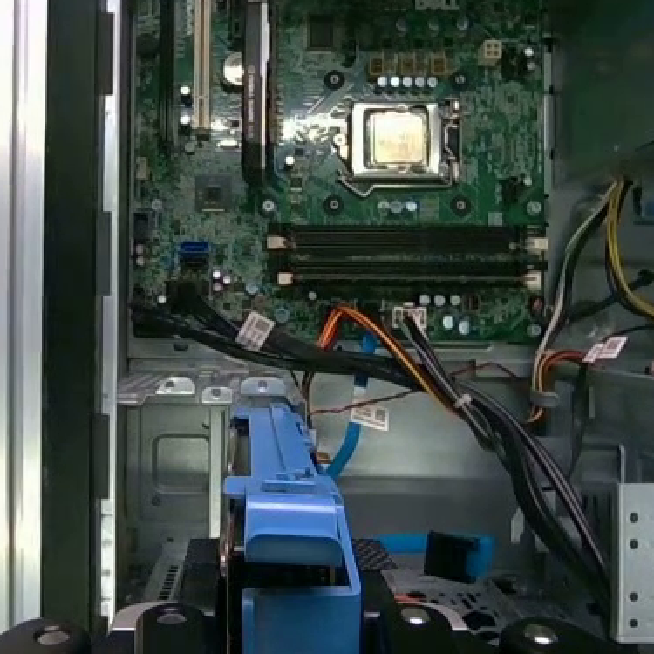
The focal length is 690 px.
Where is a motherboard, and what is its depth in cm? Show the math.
Pixel: (339, 96)
Endpoints: (135, 111), (541, 125)
Size in pixels = √((541 - 135)² + (125 - 111)²) = 406 px
Physical size ≈ 24.4 cm
Distance = focal length × physical size / size in pixels = 690 × 24.4 / 406 = 41.5 cm
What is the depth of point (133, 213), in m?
0.411
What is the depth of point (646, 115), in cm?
31.8
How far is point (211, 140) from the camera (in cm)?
41.5
